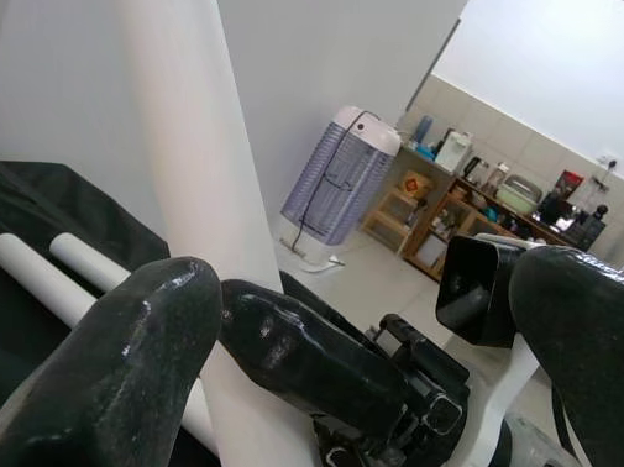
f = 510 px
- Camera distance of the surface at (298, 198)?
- I'd say 103.9 cm.
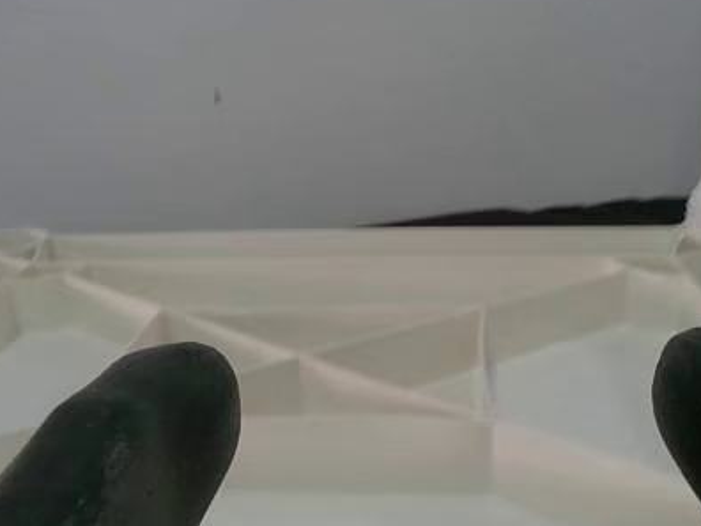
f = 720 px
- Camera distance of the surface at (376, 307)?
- I'd say 38.5 cm.
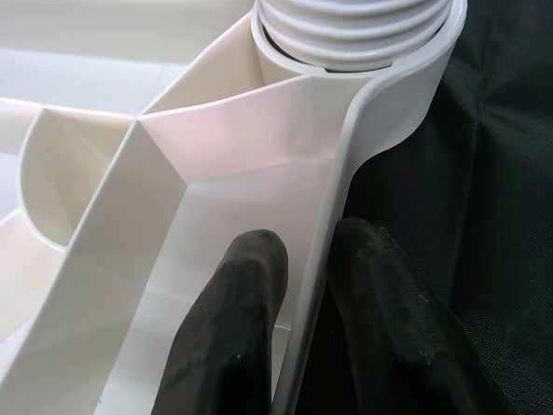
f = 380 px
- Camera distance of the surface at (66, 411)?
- I'd say 10.7 cm.
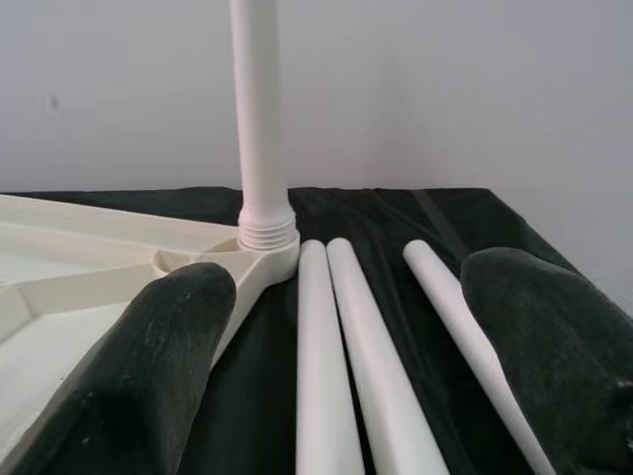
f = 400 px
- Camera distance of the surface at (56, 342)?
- I'd say 25.8 cm.
